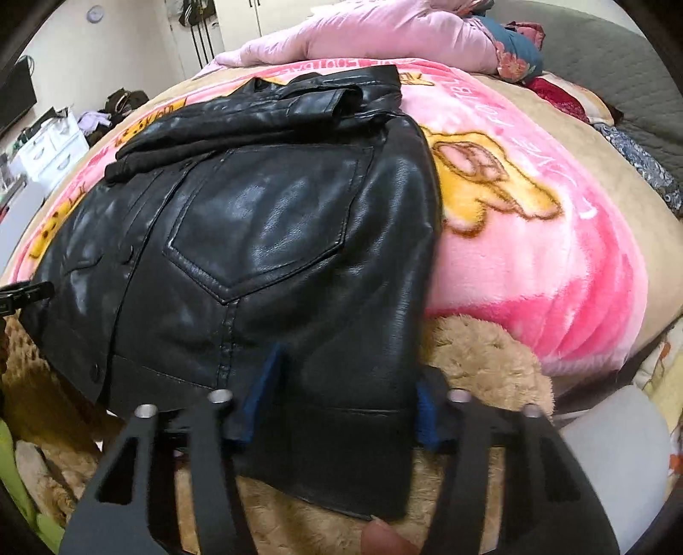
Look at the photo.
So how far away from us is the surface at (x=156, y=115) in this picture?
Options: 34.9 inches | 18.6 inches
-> 18.6 inches
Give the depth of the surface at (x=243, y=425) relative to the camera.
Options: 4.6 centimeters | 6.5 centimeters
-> 6.5 centimeters
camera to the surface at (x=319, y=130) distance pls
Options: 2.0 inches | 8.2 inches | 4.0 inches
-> 8.2 inches
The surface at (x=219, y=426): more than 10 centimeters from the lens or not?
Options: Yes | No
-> No
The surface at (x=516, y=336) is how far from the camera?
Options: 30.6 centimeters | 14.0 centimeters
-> 14.0 centimeters
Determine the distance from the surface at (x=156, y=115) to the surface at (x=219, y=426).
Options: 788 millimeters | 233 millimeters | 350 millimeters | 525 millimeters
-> 788 millimeters
